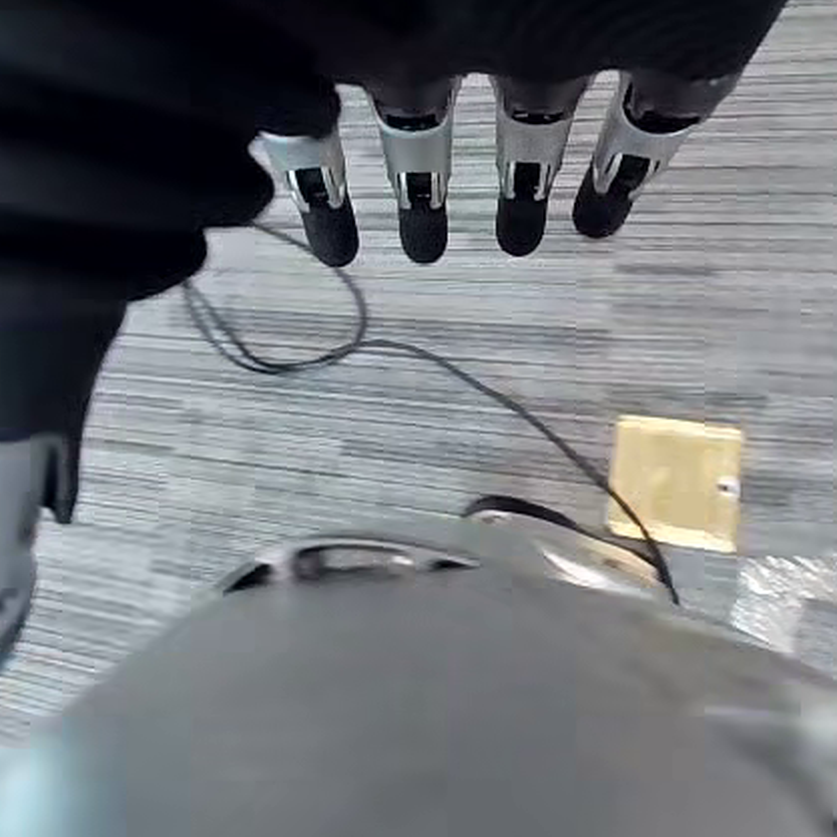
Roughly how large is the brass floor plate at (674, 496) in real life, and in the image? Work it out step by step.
Real span ≈ 10.9 cm
Endpoints: (669, 543), (684, 421)
Span in the image = √((684 - 669)² + (543 - 421)²) = 123 px
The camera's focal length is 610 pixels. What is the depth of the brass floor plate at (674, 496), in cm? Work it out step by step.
Distance = focal length · real span / span in the image = 610 · 10.9 / 123 = 54.1 cm
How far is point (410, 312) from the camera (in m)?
0.658
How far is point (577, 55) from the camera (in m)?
0.073
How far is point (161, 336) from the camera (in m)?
0.733
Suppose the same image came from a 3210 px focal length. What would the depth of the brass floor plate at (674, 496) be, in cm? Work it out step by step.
Distance = focal length · real span / span in the image = 3210 · 10.9 / 123 = 284.5 cm
